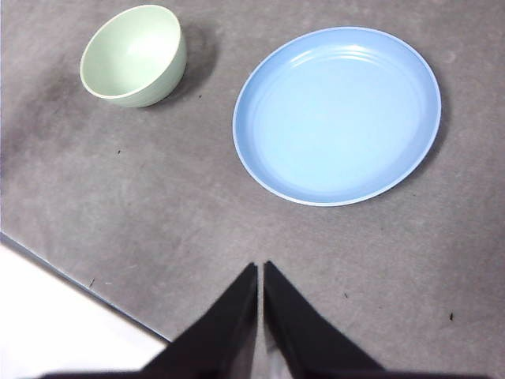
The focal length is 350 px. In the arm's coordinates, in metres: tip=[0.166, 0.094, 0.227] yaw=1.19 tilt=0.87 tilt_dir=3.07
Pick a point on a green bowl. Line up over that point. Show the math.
Green bowl: pixel (133, 54)
Going straight down, the gripper lands at: (340, 324)
Gap right in the image ≈ -0.232 m
Gap up in the image ≈ 0.335 m
Image right, in the arm's axes = (cos(yaw), sin(yaw)) = (cos(1.19), sin(1.19)) = (0.372, 0.928)
Image up, in the arm's axes = (-sin(yaw), cos(yaw)) = (-0.928, 0.372)
Move = gap right × image right + gap up × image up = -0.232 × (0.372, 0.928) + 0.335 × (-0.928, 0.372) = (-0.397, -0.091) m
New position = tip + move = (0.166, 0.094) + (-0.397, -0.091) = (-0.231, 0.003) m
Length of the move = √((-0.397)² + (-0.091)²) = 0.407 m
Lined up to begin with (within 0.02 m)? 0.407 ≥ 0.02, so no
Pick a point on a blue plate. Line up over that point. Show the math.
Blue plate: pixel (337, 114)
Going straight down, the gripper lands at: (340, 324)
Gap right in the image ≈ 0.018 m
Gap up in the image ≈ 0.205 m
Image right, in the arm's axes = (cos(yaw), sin(yaw)) = (cos(1.19), sin(1.19)) = (0.372, 0.928)
Image up, in the arm's axes = (-sin(yaw), cos(yaw)) = (-0.928, 0.372)
Move = gap right × image right + gap up × image up = 0.018 × (0.372, 0.928) + 0.205 × (-0.928, 0.372) = (-0.184, 0.093) m
New position = tip + move = (0.166, 0.094) + (-0.184, 0.093) = (-0.018, 0.187) m
Length of the move = √((-0.184)² + 0.093²) = 0.206 m
Lined up to begin with (within 0.02 m)? 0.206 ≥ 0.02, so no
